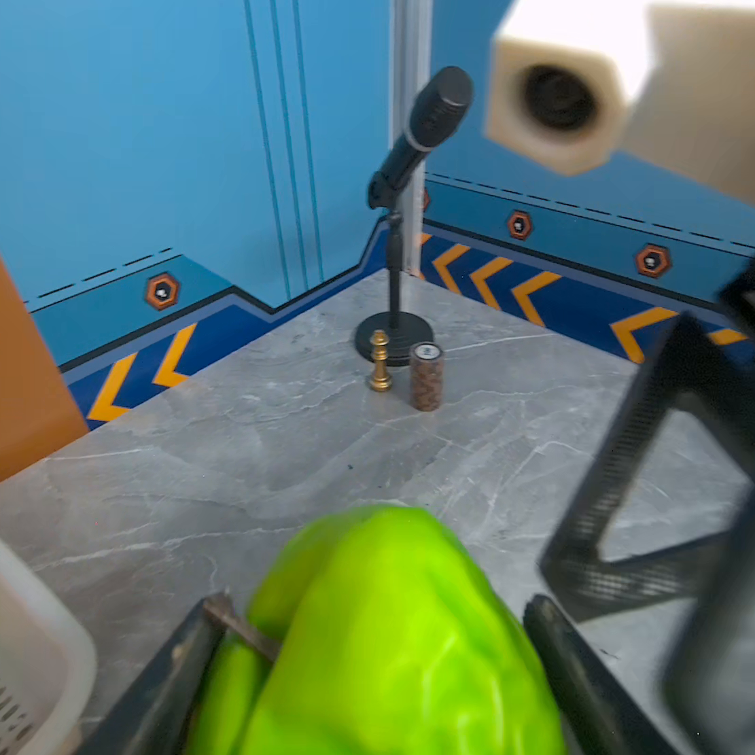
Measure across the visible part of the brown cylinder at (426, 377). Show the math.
Actual span ≈ 7.9 cm
Opposite edges: (426, 342), (426, 410)
Span in the image = 410 − 342 = 68 px
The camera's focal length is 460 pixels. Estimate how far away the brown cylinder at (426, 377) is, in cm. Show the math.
Distance = focal length × actual span / span in the image = 460 × 7.9 / 68 = 53.4 cm
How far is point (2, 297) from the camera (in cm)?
44.6
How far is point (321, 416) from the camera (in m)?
0.553
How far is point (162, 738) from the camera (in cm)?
6.7
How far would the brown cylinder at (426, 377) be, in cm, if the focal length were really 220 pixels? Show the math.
Distance = focal length × actual span / span in the image = 220 × 7.9 / 68 = 25.6 cm
